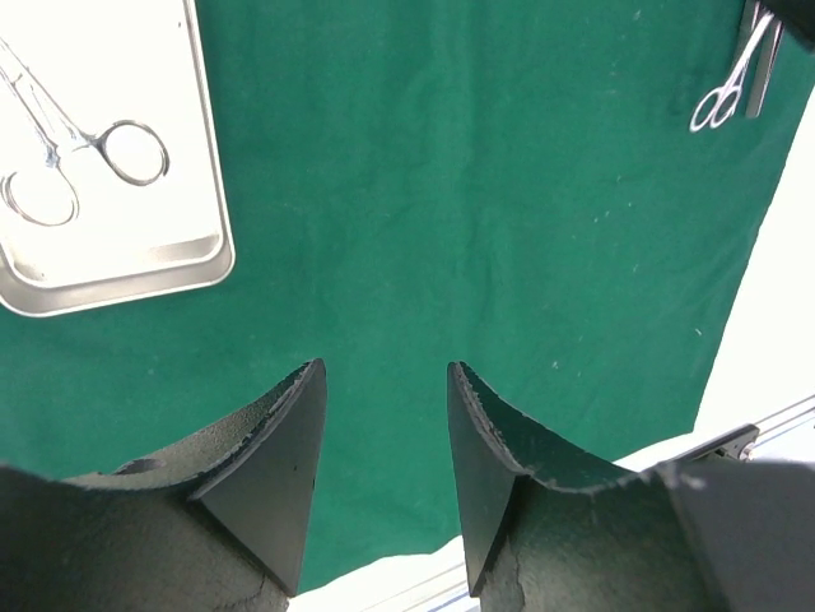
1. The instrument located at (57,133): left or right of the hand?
left
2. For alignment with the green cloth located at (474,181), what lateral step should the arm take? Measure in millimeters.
43 right
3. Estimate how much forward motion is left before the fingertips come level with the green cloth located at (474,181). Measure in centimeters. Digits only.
16.3
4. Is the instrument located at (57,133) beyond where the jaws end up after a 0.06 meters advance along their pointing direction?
yes
